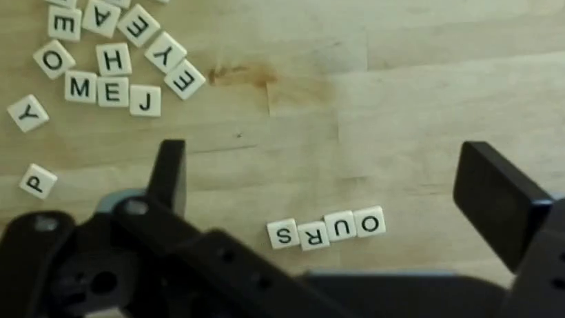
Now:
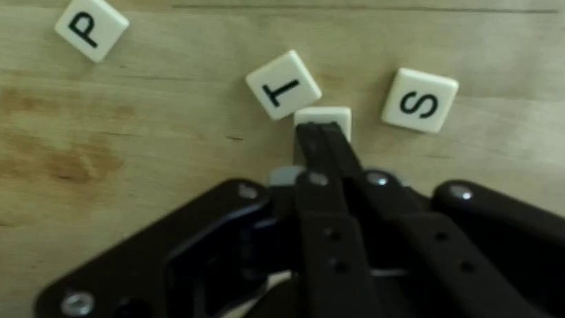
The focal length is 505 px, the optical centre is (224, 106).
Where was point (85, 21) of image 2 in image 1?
[34, 180]
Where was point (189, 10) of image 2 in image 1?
[87, 168]
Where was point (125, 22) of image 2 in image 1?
[55, 177]
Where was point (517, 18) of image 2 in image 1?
[239, 151]
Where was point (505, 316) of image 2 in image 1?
on the gripper
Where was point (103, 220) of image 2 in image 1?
hidden
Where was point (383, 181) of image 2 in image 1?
on the gripper
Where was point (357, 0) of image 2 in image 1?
hidden
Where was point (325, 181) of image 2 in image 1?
on the gripper
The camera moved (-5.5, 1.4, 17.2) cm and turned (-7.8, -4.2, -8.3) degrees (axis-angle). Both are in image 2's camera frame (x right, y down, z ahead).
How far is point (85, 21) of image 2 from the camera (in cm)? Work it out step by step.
In image 1: (34, 180)
Lens distortion: small
With the camera's turn undone = (34, 180) rotated by (7.8, 4.2, 8.3) degrees = (73, 85)
Parallax in y = 85 − 21 = 64 px
Pixels from centre = 85 − 106 = -21 px
Depth = (focal length × move down − pixels from centre × move ahead) / parallax = (505 × 1.4 − (-21) × 17.2) / 64 = (707 − (-361.2)) / 64 = 1068.2 / 64 = 16.7 cm
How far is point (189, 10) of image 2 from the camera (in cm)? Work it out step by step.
In image 1: (87, 168)
Lens distortion: small
With the camera's turn undone = (87, 168) rotated by (7.8, 4.2, 8.3) degrees = (124, 81)
Parallax in y = 81 − 10 = 71 px
Pixels from centre = 81 − 106 = -25 px
Depth = (focal length × move down − pixels from centre × move ahead) / parallax = (505 × 1.4 − (-25) × 17.2) / 71 = (707 − (-430)) / 71 = 1137 / 71 = 16.0 cm
